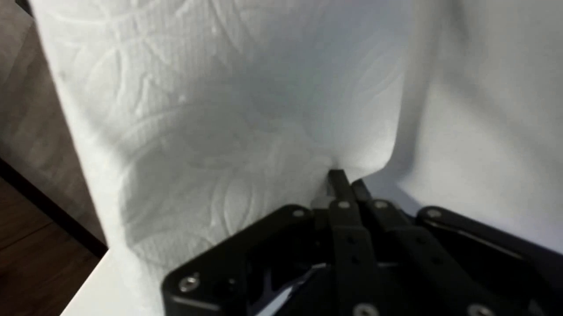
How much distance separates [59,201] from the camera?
4.525 feet

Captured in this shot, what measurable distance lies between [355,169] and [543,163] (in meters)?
0.101

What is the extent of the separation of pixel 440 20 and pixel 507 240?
4.60 inches

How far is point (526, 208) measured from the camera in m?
0.184

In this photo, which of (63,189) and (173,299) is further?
(63,189)

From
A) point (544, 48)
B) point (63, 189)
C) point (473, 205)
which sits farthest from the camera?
point (63, 189)

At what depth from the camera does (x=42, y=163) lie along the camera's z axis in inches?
52.65

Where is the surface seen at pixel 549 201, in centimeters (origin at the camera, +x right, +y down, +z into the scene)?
(14.8, 2.3, 18.1)

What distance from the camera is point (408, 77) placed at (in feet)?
0.583

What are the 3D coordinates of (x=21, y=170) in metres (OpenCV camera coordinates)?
(-1.111, 0.047, 1.369)

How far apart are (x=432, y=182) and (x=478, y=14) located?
92 mm

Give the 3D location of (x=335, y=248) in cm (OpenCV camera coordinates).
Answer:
(1.5, 2.6, 9.4)

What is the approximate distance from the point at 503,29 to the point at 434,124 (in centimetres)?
5.6

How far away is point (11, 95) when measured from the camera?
1273 millimetres

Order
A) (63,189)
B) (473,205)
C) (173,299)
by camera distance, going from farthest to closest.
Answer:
(63,189) > (473,205) > (173,299)

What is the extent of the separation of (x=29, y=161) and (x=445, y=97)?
64.72 inches

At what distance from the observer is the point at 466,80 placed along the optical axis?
0.173 metres

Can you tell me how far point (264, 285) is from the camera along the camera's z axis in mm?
106

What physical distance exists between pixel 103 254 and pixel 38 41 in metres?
0.858

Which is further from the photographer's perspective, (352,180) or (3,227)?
(3,227)

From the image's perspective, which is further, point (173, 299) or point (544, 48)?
point (544, 48)

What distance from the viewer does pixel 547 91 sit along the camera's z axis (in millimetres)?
167

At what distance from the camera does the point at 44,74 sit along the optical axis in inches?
47.99
